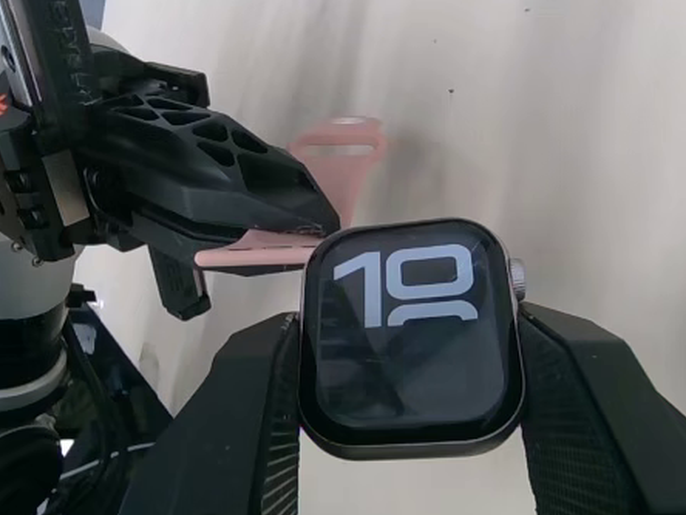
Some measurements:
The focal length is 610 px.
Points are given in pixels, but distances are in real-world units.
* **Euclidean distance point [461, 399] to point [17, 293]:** 9 inches
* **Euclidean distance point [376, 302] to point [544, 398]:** 1 inch
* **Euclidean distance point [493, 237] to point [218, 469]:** 2 inches
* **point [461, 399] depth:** 3 inches
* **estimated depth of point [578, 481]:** 3 inches
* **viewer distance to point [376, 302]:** 4 inches
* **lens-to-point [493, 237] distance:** 4 inches
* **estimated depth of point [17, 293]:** 10 inches
